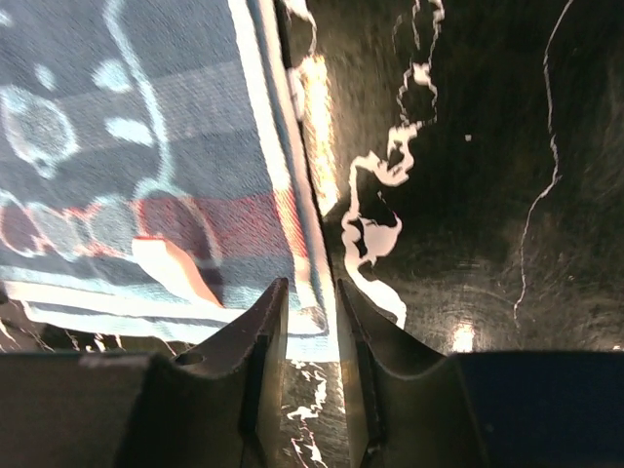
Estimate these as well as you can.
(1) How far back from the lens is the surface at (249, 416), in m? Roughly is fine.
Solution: 0.07 metres.
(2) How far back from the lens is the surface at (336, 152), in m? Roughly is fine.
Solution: 0.14 metres.
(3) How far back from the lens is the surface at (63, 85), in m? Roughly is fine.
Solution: 0.15 metres.
